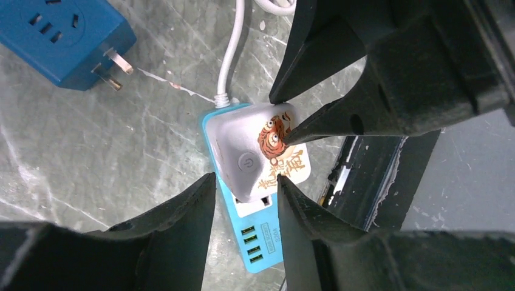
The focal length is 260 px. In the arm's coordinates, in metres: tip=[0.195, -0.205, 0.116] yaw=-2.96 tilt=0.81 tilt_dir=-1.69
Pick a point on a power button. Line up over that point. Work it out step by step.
Power button: pixel (247, 160)
Spot straight below the gripper: (240, 172)
Offset right in the picture ≈ 0.004 m
Offset up in the picture ≈ 0.007 m
Picture right, in the arm's axes = (cos(yaw), sin(yaw)) = (cos(-2.96), sin(-2.96)) = (-0.984, -0.181)
Picture up, in the arm's axes = (-sin(yaw), cos(yaw)) = (0.181, -0.984)
Move = offset right · picture right + offset up · picture up = 0.004 · (-0.984, -0.181) + 0.007 · (0.181, -0.984) = (-0.003, -0.008) m
New position = tip + move = (0.195, -0.205) + (-0.003, -0.008) = (0.192, -0.213) m
Length of the move = √((-0.003)² + (-0.008)²) = 0.009 m
Lined up before the move (within 0.02 m)? 0.009 < 0.02, so yes
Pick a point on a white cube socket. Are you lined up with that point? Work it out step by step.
White cube socket: pixel (247, 131)
Spot straight below the gripper: (240, 172)
Offset right in the picture ≈ 0.005 m
Offset up in the picture ≈ 0.026 m
Picture right, in the arm's axes = (cos(yaw), sin(yaw)) = (cos(-2.96), sin(-2.96)) = (-0.984, -0.181)
Picture up, in the arm's axes = (-sin(yaw), cos(yaw)) = (0.181, -0.984)
Move = offset right · picture right + offset up · picture up = 0.005 · (-0.984, -0.181) + 0.026 · (0.181, -0.984) = (0.000, -0.026) m
New position = tip + move = (0.195, -0.205) + (0.000, -0.026) = (0.195, -0.231) m
Length of the move = √(0.000² + (-0.026)²) = 0.026 m
Lined up (within 0.02 m)? 0.026 ≥ 0.02, so no
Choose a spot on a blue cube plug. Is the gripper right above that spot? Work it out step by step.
Blue cube plug: pixel (70, 36)
Spot straight below the gripper: (240, 172)
Offset right in the picture ≈ -0.096 m
Offset up in the picture ≈ 0.082 m
Picture right, in the arm's axes = (cos(yaw), sin(yaw)) = (cos(-2.96), sin(-2.96)) = (-0.984, -0.181)
Picture up, in the arm's axes = (-sin(yaw), cos(yaw)) = (0.181, -0.984)
Move = offset right · picture right + offset up · picture up = -0.096 · (-0.984, -0.181) + 0.082 · (0.181, -0.984) = (0.109, -0.063) m
New position = tip + move = (0.195, -0.205) + (0.109, -0.063) = (0.304, -0.268) m
Length of the move = √(0.109² + (-0.063)²) = 0.126 m
Lined up (within 0.02 m)? 0.126 ≥ 0.02, so no
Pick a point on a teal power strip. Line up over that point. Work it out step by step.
Teal power strip: pixel (254, 227)
Spot straight below the gripper: (240, 172)
Offset right in the picture ≈ 0.030 m
Offset up in the picture ≈ -0.068 m
Picture right, in the arm's axes = (cos(yaw), sin(yaw)) = (cos(-2.96), sin(-2.96)) = (-0.984, -0.181)
Picture up, in the arm's axes = (-sin(yaw), cos(yaw)) = (0.181, -0.984)
Move = offset right · picture right + offset up · picture up = 0.030 · (-0.984, -0.181) + (-0.068) · (0.181, -0.984) = (-0.042, 0.061) m
New position = tip + move = (0.195, -0.205) + (-0.042, 0.061) = (0.153, -0.144) m
Length of the move = √((-0.042)² + 0.061²) = 0.074 m
Lined up before the move (within 0.02 m)? 0.074 ≥ 0.02, so no
